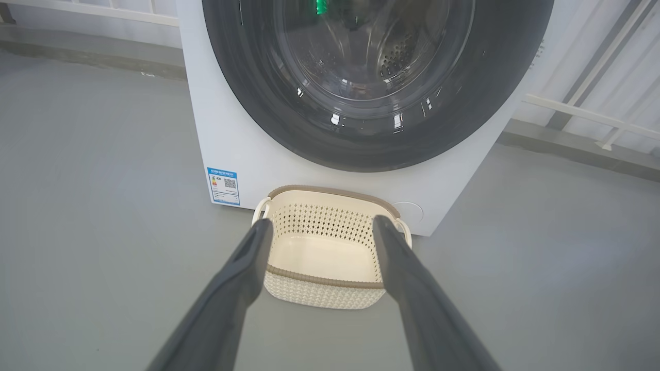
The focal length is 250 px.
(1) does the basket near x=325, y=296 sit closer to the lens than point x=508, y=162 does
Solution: yes
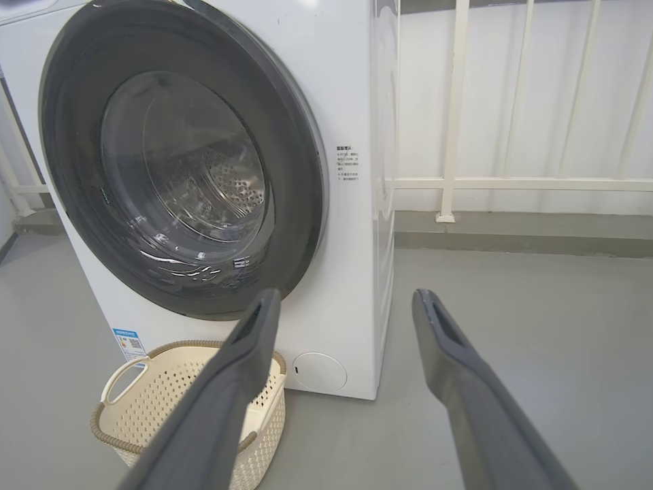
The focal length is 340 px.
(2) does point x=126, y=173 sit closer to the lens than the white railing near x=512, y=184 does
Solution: yes
